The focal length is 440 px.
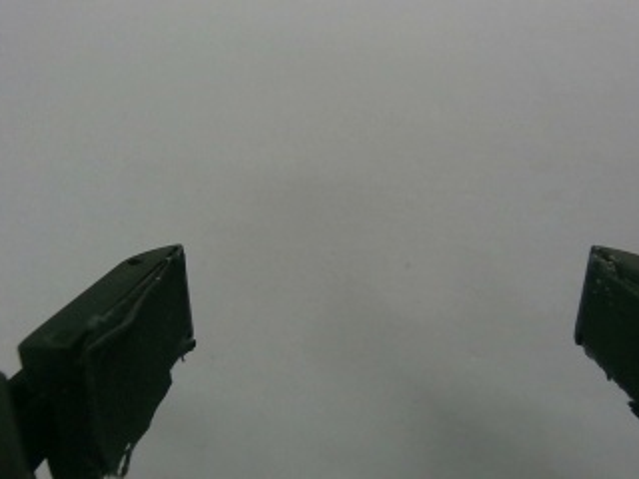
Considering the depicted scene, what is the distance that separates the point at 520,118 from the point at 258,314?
14.9cm

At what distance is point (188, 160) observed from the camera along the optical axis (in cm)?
19.8

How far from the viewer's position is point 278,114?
211mm

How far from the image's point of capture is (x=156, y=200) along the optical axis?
18.6cm

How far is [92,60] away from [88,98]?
34mm

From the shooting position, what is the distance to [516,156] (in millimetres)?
187

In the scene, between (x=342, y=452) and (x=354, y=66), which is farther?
(x=354, y=66)

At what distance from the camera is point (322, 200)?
18.2 cm

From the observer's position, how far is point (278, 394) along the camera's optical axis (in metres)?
0.141

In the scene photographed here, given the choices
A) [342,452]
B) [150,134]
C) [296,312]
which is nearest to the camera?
[342,452]

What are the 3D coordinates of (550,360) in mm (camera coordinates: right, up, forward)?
(77, -41, 141)

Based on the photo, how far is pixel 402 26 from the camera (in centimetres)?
24.5

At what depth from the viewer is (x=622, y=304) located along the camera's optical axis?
78 millimetres

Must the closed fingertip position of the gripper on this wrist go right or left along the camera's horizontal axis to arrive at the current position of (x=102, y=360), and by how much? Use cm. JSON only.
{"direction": "left", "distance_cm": 4.6}

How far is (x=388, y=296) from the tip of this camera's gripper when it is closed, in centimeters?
4.8

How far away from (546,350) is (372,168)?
0.099m

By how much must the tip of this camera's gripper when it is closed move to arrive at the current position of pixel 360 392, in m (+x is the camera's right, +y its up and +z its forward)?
(-0.002, -0.043, 0.028)

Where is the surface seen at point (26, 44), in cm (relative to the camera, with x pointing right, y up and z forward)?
(-16.8, 11.2, 25.8)

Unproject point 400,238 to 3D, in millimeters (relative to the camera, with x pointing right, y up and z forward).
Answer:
(32, 0, 170)

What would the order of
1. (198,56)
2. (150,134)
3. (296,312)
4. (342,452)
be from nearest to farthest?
(342,452)
(296,312)
(150,134)
(198,56)

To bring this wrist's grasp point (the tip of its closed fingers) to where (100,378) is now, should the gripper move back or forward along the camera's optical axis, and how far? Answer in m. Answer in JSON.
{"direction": "back", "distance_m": 0.050}

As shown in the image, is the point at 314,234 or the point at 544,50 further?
the point at 544,50

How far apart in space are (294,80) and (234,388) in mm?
155

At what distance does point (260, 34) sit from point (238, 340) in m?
0.181

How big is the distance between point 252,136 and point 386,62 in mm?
84

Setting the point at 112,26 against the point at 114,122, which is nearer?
the point at 114,122

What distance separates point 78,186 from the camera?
0.193 m
